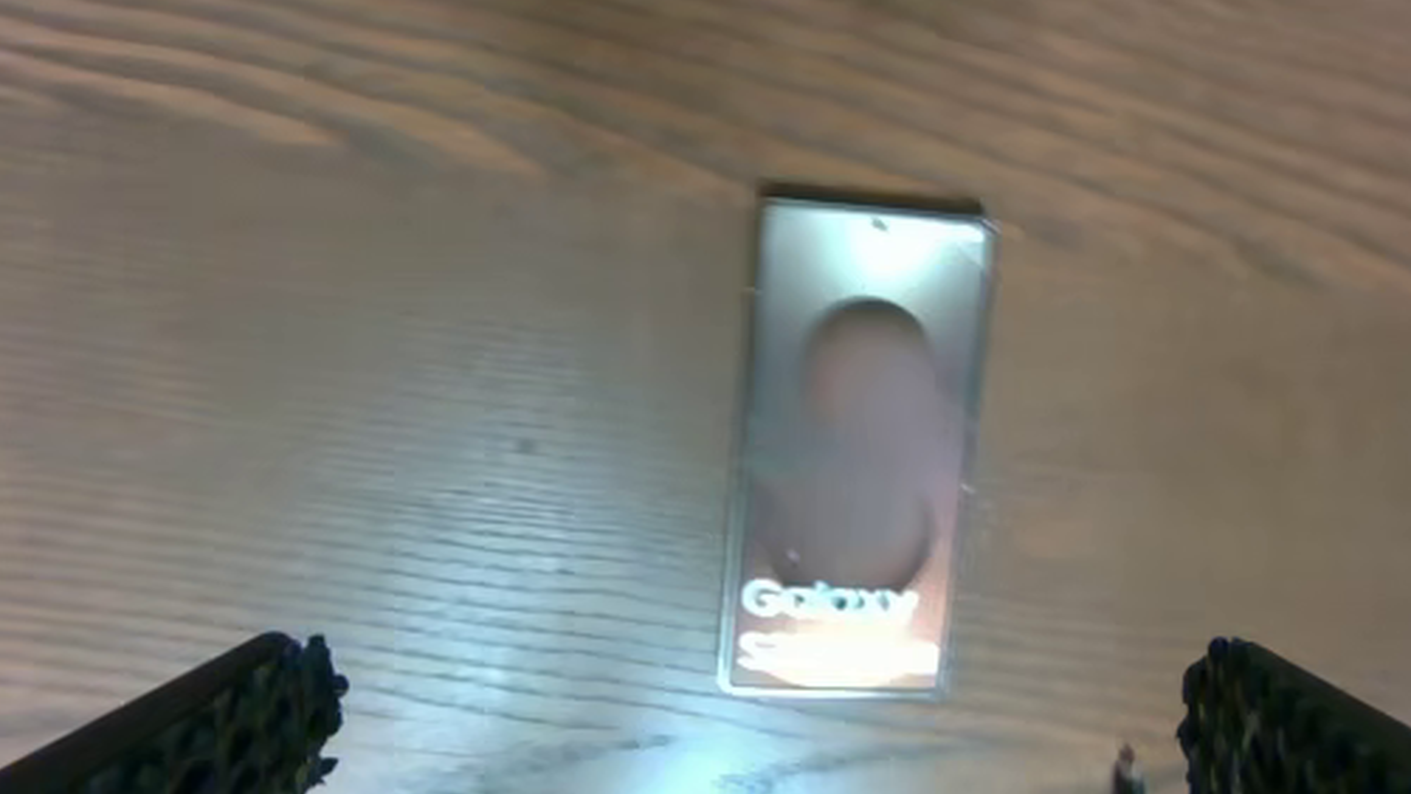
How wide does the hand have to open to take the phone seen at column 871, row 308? Width-wise, the phone seen at column 871, row 308 comes in at 3.1 inches.
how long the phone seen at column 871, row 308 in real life The longest visible dimension of the phone seen at column 871, row 308 is 6.7 inches.
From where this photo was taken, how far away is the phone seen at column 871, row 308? From where the picture was taken, the phone seen at column 871, row 308 is about 12.0 inches away.
